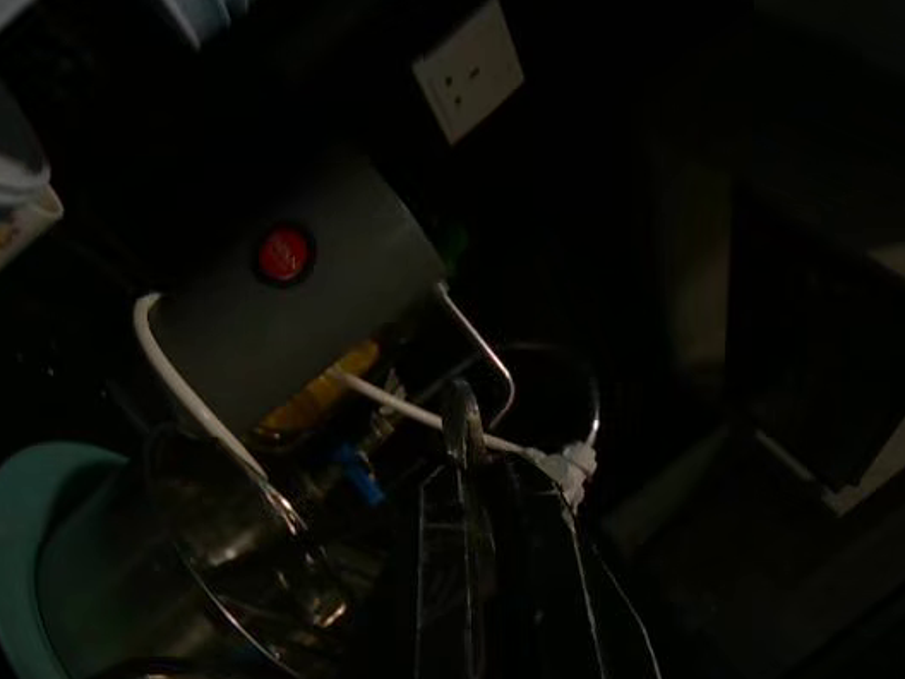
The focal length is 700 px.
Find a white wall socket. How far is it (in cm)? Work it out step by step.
Position in the image: (467, 76)
Edges: (431, 106), (510, 38)
Span in pixels = sqrt((510 - 431)^2 + (106 - 38)^2) = 104 px
Physical span ≈ 8.0 cm
Distance = focal length * physical span / span in pixels = 700 * 8.0 / 104 = 53.8 cm
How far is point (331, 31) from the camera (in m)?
0.49
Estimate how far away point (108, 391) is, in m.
0.47
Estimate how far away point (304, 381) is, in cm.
51.9
